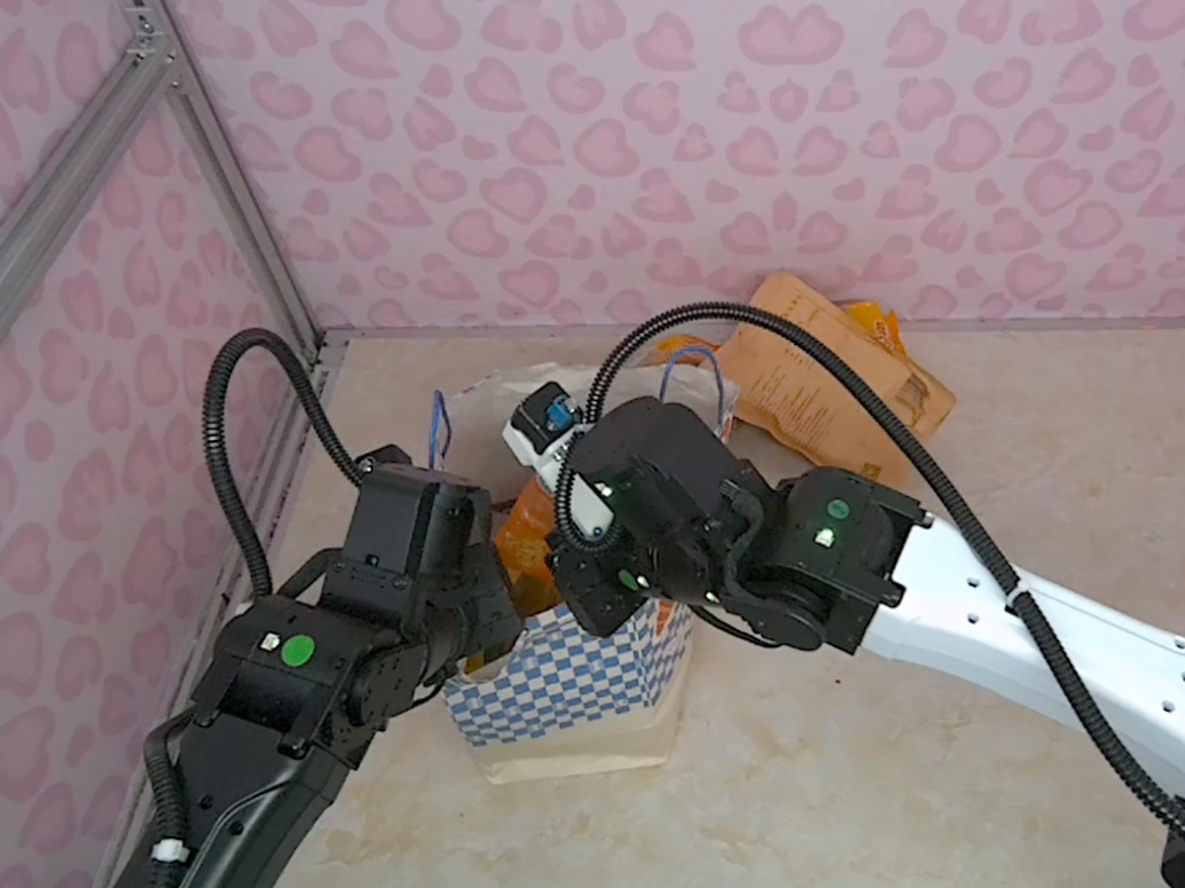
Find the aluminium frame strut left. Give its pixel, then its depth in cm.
(133, 87), 87.7 cm
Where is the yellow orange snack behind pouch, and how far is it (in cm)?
(867, 310), 117.8 cm
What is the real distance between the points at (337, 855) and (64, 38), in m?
0.718
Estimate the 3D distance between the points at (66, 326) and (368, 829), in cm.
49.9
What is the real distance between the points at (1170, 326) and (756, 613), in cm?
94.9
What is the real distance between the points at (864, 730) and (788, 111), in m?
0.623
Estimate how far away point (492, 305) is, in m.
1.239
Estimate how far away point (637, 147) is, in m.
1.071
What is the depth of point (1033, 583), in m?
0.481
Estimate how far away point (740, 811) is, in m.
0.869
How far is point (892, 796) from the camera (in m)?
0.871
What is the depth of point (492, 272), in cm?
118.9
